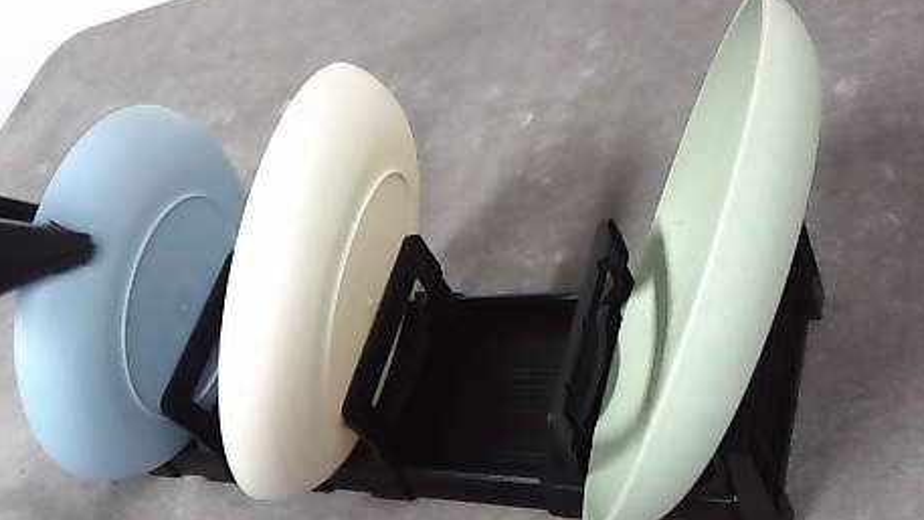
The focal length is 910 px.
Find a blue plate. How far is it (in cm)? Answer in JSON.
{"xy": [144, 183], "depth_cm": 42.9}
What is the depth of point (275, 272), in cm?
32.7
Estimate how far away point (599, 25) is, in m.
0.576
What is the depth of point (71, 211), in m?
0.401
